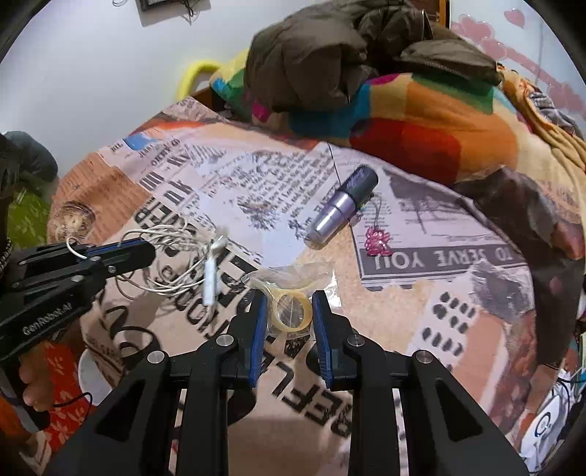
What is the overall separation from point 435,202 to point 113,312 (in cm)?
35.2

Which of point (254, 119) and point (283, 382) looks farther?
point (254, 119)

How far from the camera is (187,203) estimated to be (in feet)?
0.799

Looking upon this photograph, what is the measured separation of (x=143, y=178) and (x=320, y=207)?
0.291 metres

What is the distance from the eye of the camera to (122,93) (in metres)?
0.704

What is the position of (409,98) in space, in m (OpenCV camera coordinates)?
(0.177, -0.205, 0.239)

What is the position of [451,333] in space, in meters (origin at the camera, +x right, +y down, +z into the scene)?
(0.125, 0.069, 0.127)

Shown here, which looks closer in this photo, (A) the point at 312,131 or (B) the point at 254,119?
(A) the point at 312,131

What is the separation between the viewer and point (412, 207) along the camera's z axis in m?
0.196

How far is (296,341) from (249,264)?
74mm

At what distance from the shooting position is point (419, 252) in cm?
16.9

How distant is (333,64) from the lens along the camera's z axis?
0.205m

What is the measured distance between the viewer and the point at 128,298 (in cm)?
18.1

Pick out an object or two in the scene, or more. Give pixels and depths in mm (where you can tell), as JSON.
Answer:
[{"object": "clear tape roll", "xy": [291, 311]}, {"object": "purple bottle", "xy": [340, 205], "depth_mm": 181}, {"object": "colourful blanket", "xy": [421, 121], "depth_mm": 245}, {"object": "wire", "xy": [172, 256]}, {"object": "brown jacket", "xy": [329, 55], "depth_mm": 195}]

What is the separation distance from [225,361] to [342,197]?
0.510 feet

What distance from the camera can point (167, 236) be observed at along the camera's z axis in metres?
0.219

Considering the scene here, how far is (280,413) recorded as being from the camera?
11.8 centimetres

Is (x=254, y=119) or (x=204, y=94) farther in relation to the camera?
(x=204, y=94)
